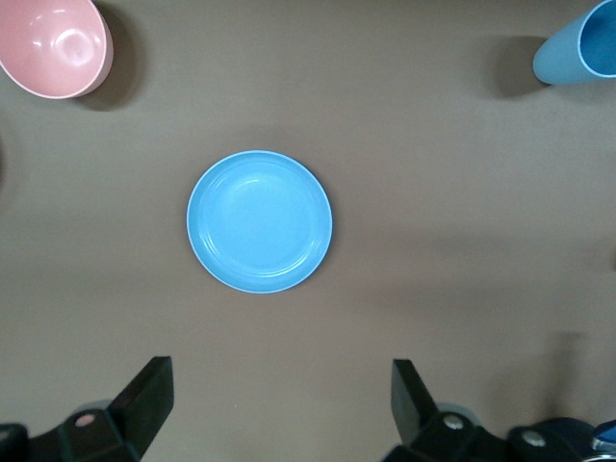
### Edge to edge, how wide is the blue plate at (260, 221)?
about 20.0 cm

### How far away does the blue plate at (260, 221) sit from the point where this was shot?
about 52.6 cm

